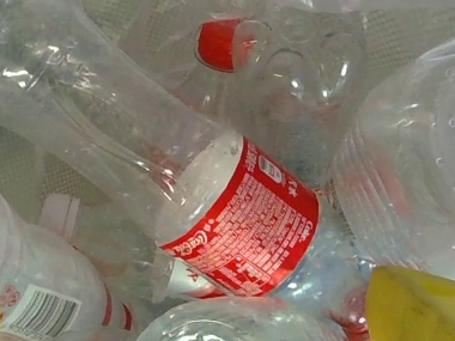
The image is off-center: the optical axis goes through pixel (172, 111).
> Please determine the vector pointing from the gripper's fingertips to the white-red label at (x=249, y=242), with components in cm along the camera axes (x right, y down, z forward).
[2.9, 1.5, 9.0]
